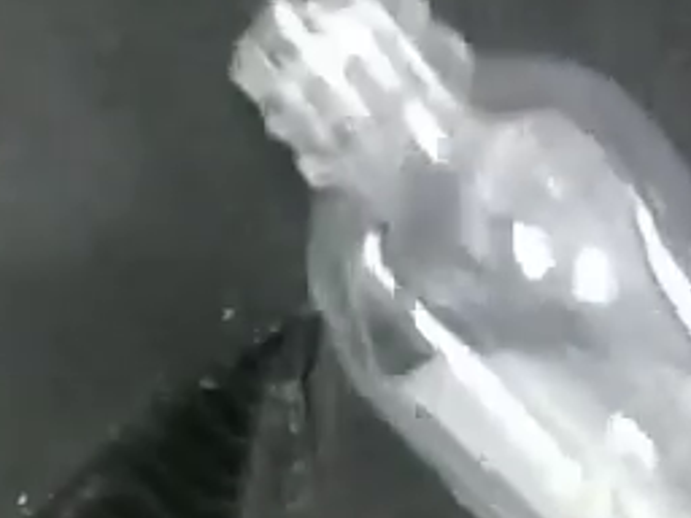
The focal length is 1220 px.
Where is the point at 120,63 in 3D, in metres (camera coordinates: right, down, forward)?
(-0.025, -0.022, 0.140)

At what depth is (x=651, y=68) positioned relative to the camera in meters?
0.149

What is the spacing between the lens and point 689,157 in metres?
0.154

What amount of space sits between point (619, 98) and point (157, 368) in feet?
0.219

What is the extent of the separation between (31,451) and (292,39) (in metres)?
0.063

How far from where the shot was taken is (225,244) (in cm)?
15.1

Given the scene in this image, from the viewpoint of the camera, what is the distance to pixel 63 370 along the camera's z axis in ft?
0.512

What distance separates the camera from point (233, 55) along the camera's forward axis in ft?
0.463

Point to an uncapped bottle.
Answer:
(589, 449)

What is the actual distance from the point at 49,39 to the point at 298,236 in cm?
3.6

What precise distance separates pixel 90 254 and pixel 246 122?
0.97 inches

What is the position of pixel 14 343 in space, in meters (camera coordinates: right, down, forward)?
(-0.040, 0.010, 0.154)

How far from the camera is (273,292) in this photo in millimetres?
151

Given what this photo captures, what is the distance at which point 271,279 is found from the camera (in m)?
0.151

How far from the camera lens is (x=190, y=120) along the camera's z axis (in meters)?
0.144
